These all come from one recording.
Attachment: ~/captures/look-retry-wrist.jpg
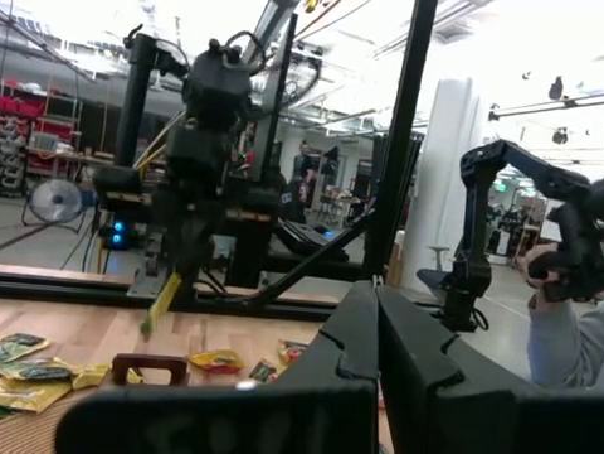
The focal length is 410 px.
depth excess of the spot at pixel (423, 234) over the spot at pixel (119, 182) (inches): 117.8
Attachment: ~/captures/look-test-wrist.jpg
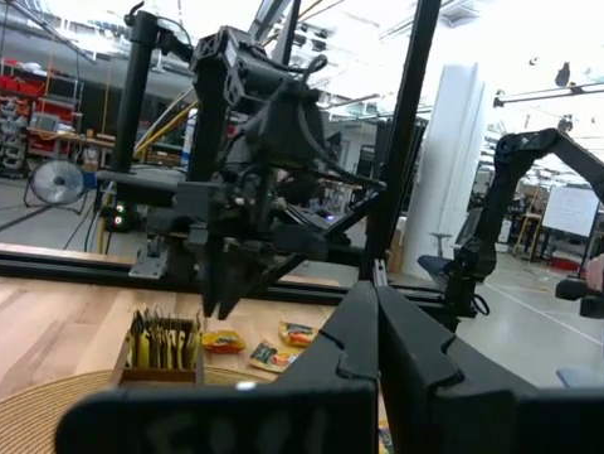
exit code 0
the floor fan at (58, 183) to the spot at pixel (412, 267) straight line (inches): 131.1
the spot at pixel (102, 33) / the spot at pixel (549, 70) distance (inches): 183.1
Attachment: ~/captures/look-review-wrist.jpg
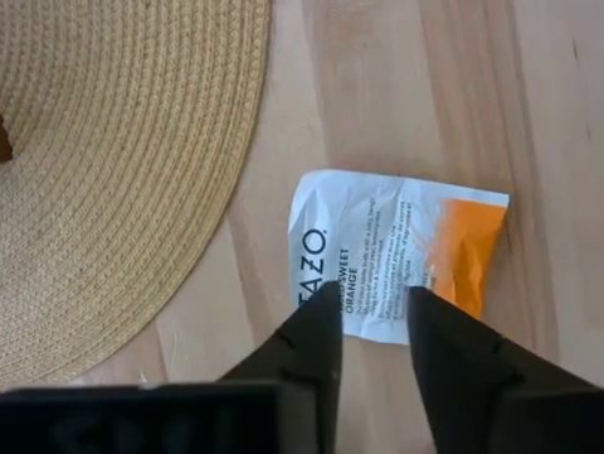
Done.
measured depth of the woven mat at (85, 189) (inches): 7.4
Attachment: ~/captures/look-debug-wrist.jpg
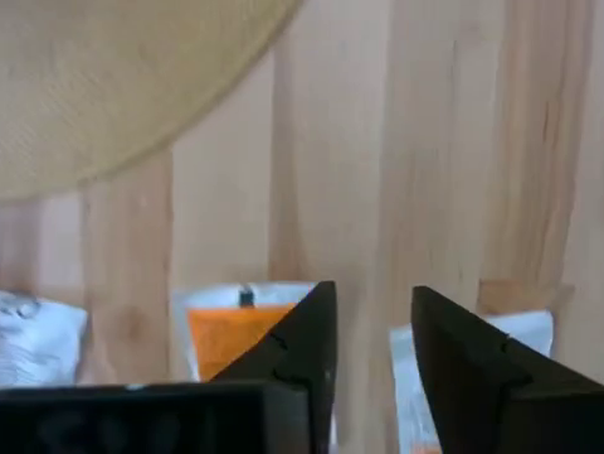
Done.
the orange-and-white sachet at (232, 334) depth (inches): 7.3
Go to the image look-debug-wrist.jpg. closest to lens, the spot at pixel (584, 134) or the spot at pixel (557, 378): spot at pixel (557, 378)
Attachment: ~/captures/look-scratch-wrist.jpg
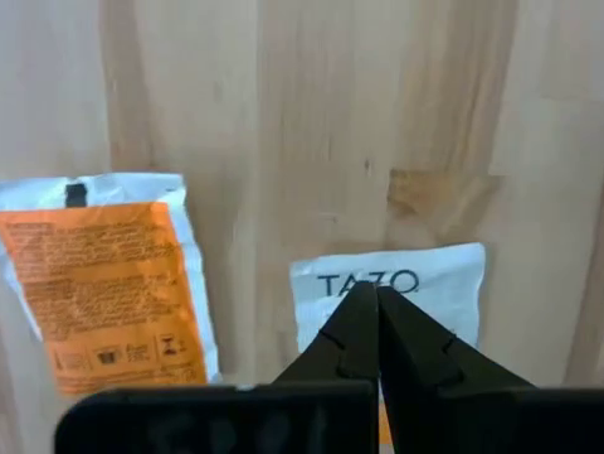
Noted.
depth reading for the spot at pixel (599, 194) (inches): 5.5
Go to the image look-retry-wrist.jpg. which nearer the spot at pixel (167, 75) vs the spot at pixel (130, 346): spot at pixel (130, 346)
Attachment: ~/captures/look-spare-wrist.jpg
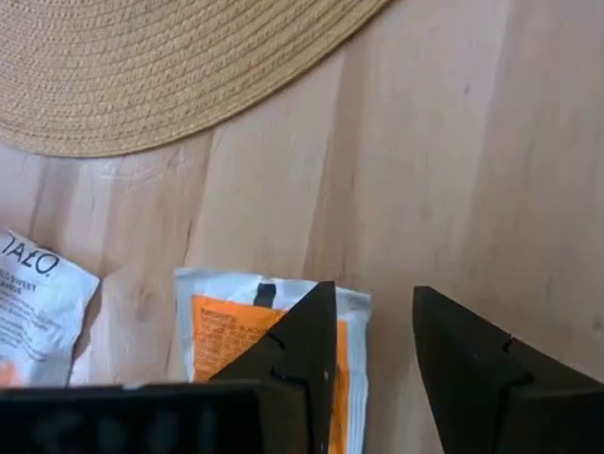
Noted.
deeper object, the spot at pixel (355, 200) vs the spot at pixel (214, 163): spot at pixel (214, 163)
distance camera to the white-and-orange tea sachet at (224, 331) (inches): 5.4
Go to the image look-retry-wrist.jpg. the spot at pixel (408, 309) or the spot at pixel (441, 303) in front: spot at pixel (408, 309)
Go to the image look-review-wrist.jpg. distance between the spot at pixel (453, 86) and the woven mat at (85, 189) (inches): 6.4
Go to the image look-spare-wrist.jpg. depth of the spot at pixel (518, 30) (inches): 4.3
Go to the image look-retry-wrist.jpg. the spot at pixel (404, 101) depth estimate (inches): 29.4
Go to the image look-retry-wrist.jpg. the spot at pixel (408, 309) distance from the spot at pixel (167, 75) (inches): 43.7
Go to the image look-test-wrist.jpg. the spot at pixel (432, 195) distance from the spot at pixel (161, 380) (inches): 129.1
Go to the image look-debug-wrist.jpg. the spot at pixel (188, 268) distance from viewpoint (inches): 7.5
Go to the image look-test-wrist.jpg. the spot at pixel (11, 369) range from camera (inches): 17.1
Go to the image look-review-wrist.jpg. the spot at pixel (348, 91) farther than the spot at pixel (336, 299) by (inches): 2.7
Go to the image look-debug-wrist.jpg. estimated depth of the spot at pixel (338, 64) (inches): 6.7
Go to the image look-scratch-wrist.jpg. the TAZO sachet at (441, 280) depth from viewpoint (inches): 5.8
